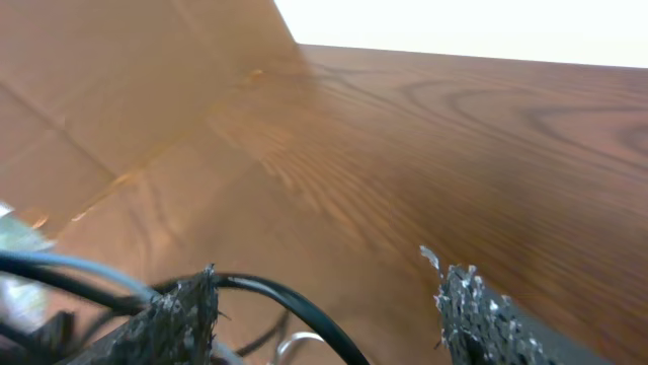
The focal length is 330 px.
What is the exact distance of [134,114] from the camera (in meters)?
0.80

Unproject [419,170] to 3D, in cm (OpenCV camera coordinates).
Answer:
(12.1, -1.2, 40.3)

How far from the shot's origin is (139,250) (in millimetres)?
567

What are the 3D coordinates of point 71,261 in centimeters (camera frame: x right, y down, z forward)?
(-50.4, 16.2, 65.7)

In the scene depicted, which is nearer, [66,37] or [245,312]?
[245,312]

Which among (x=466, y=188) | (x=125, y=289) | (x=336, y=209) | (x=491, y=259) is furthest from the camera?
(x=125, y=289)

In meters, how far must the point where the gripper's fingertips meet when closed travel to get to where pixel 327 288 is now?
0.27

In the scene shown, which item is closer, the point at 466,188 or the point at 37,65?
the point at 466,188

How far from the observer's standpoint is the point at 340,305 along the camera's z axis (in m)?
0.33

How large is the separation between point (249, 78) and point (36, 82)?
1.529 feet

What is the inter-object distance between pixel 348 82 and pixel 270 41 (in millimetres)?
384

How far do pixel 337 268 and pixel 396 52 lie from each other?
0.46 metres

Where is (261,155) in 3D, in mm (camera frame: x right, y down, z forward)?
(-108, -46, 602)

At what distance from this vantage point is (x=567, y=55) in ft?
1.35

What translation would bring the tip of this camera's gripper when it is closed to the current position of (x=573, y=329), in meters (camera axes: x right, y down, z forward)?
(0.182, 0.072, 0.139)

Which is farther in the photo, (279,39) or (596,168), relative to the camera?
(279,39)

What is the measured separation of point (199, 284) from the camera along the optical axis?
0.292 ft

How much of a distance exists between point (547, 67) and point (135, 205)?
0.77 metres

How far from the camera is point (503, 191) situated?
1.091 feet

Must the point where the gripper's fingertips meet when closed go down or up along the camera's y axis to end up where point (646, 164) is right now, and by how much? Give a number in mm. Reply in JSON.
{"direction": "up", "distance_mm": 49}

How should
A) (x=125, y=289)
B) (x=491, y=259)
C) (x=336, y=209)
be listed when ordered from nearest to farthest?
(x=491, y=259) < (x=336, y=209) < (x=125, y=289)

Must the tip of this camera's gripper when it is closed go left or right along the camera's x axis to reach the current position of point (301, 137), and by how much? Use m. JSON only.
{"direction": "left", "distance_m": 0.035}

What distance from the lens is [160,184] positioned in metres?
0.72

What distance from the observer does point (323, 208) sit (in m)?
0.43

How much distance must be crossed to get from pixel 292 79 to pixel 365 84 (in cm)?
23.5

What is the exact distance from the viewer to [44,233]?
0.78 m

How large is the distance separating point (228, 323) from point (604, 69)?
529mm
